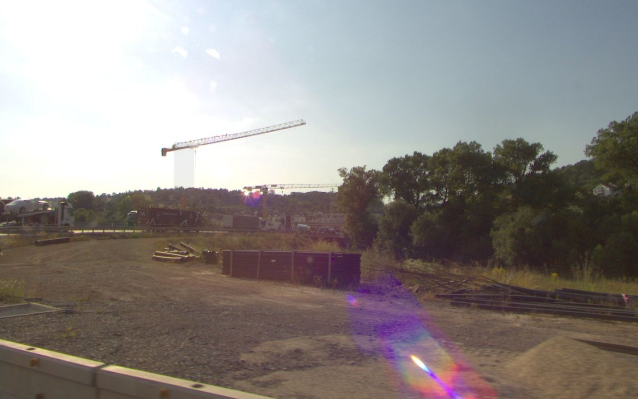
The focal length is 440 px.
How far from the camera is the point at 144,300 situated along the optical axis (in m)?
10.8

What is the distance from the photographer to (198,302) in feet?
34.8

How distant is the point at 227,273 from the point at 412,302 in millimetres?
8688

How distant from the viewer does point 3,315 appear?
808 cm

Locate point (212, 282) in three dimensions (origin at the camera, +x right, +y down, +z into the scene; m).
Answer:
(-3.65, 2.75, 14.94)

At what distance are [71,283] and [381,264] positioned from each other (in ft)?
35.0

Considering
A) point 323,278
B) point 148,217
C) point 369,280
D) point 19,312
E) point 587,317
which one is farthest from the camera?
point 148,217

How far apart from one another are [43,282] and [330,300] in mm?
10161

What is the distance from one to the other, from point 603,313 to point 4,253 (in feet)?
123

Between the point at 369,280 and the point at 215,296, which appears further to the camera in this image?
the point at 369,280

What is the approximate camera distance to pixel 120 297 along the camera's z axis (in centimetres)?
1132

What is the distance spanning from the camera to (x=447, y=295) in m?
12.0

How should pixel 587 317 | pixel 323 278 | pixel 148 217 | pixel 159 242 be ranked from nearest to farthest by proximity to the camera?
pixel 587 317, pixel 323 278, pixel 159 242, pixel 148 217

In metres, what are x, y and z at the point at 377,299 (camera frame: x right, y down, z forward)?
(1.58, 2.61, 12.01)

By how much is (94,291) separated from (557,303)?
481 inches

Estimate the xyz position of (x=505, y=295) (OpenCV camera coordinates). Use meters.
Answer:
(5.00, 2.48, 12.12)

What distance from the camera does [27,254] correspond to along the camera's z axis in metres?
32.4

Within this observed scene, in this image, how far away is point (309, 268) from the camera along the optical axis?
49.4 ft

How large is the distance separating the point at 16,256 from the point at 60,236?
56.8 feet

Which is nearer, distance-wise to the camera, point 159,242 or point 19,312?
point 19,312

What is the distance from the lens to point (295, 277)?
50.3ft

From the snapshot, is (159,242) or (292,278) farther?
(159,242)

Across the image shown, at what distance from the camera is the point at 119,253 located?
3584 cm
